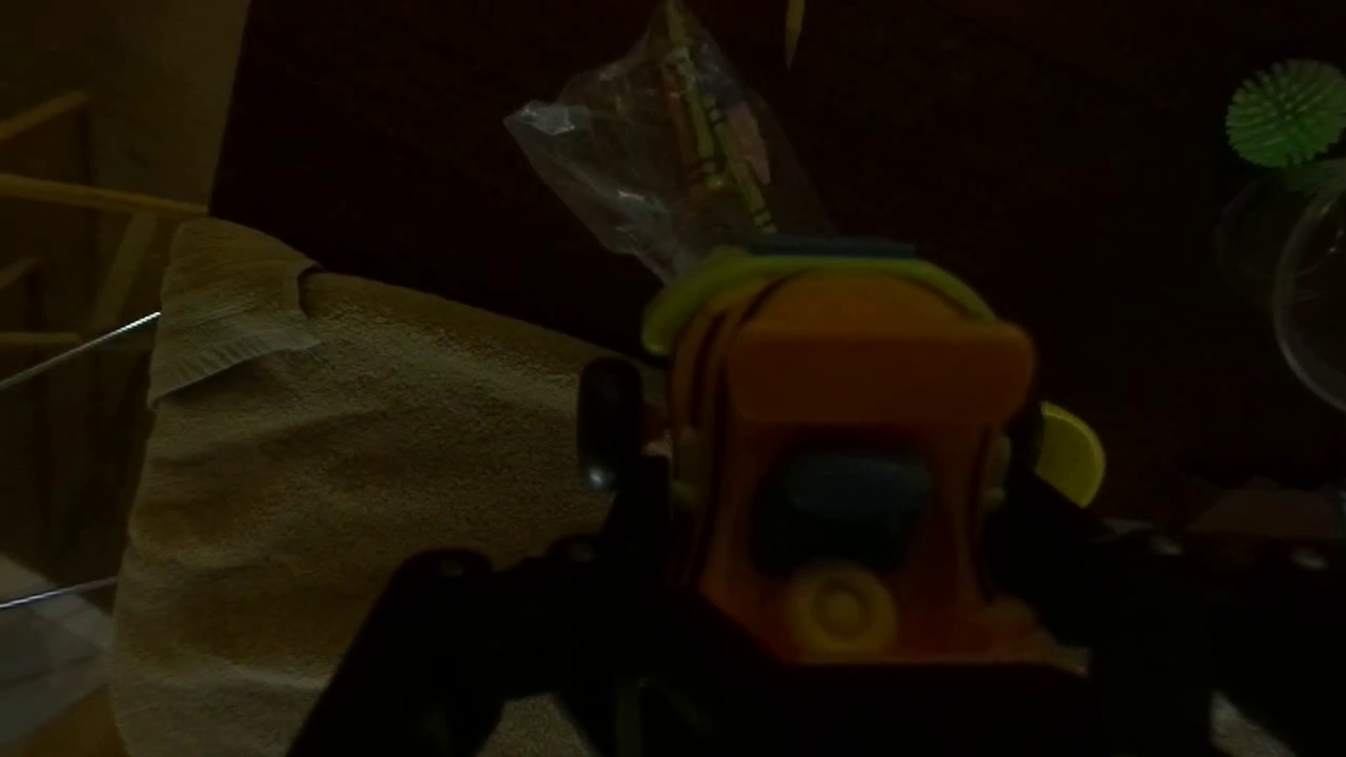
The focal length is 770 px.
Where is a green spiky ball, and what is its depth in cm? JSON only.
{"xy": [1286, 111], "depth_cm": 29.3}
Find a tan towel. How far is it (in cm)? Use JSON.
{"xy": [338, 473], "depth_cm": 48.2}
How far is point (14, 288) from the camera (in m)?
1.463
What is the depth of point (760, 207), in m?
0.368
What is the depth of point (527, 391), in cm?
42.2
